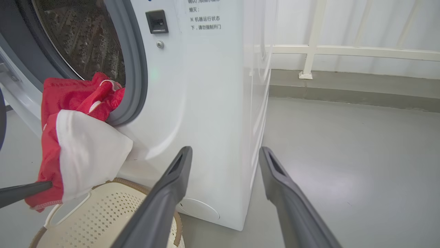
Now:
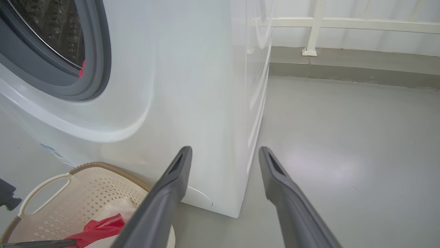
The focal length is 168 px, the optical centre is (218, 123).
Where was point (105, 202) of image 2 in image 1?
[118, 215]
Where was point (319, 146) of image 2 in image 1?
[316, 164]
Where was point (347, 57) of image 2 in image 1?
[341, 80]
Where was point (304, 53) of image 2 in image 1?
[300, 76]
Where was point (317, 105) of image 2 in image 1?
[314, 125]
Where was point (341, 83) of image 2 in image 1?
[336, 104]
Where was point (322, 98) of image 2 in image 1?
[318, 118]
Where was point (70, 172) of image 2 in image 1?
[92, 187]
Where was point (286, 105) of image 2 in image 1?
[285, 125]
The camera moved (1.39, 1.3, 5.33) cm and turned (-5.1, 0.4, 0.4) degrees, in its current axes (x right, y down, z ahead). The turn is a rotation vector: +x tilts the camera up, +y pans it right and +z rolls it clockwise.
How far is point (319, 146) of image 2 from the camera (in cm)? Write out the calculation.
In image 1: (316, 164)
Lens distortion: small
Without the rotation = (316, 164) rotated by (5.1, -0.4, -0.4) degrees = (313, 148)
Parallax in x = 313 - 319 = -6 px, too small to triangulate
Depth by eye ≈ 52.4 cm
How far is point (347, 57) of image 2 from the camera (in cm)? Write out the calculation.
In image 1: (341, 80)
Lens distortion: small
Without the rotation = (341, 80) rotated by (5.1, -0.4, -0.4) degrees = (342, 63)
Parallax in y = 63 - 57 = 6 px, too small to triangulate
Depth by eye ≈ 77.8 cm
